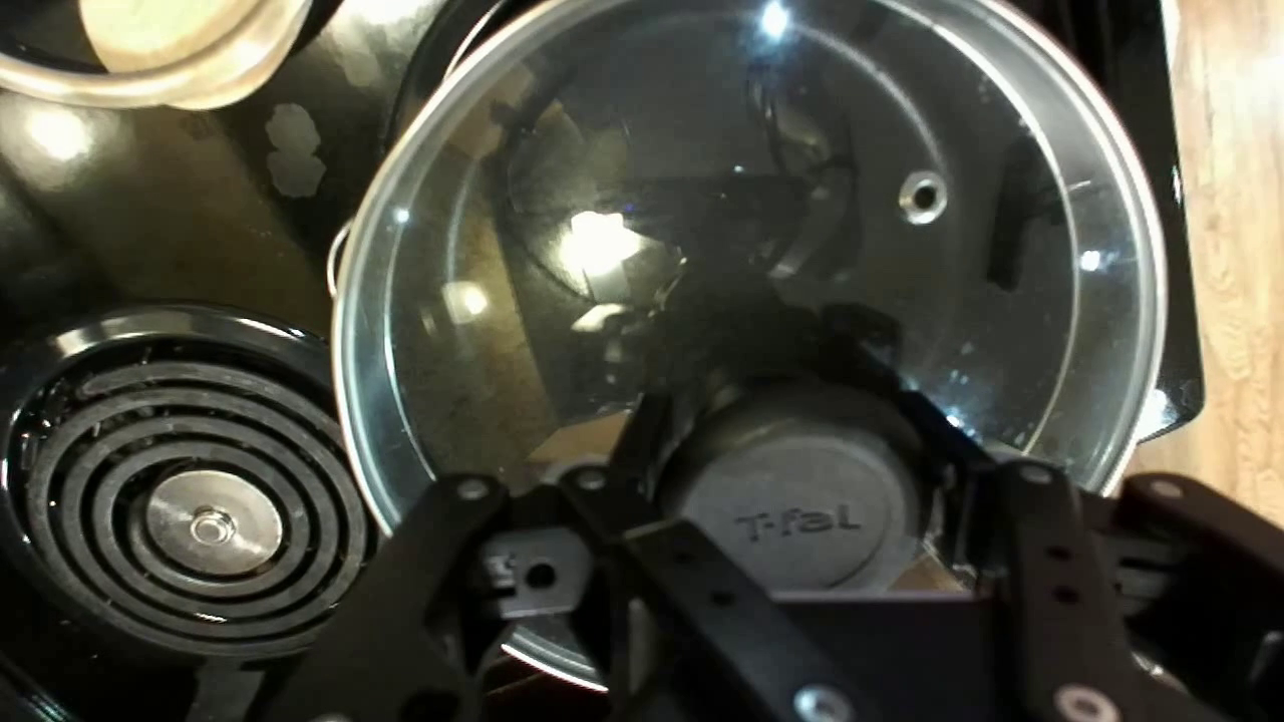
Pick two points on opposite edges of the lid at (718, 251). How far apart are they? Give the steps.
Real size ≈ 18.2 cm
Endpoints: (343, 273), (1157, 227)
Size in the image = √((1157 - 343)² + (273 - 227)²) = 815 px
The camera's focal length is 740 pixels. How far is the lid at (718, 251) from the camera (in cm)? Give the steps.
Distance = focal length · real size / size in the image = 740 · 18.2 / 815 = 16.5 cm
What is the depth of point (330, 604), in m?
0.328
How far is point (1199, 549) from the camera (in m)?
0.111
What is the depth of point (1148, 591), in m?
0.116
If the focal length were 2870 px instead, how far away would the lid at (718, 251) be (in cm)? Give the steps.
Distance = focal length · real size / size in the image = 2870 · 18.2 / 815 = 64.1 cm
